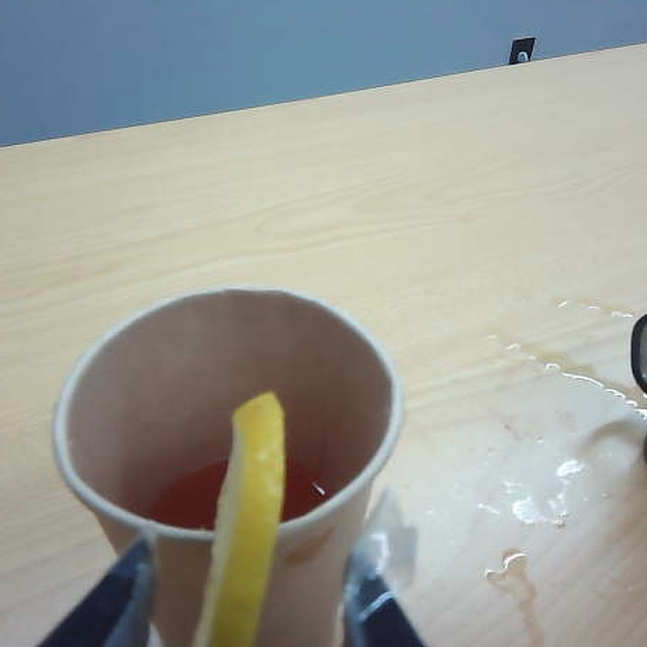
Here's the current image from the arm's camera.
Input: Is the lemon slice at (244, 522) at a distance of less than 2.7 cm from the tips of the gripper fingers?
Output: Yep.
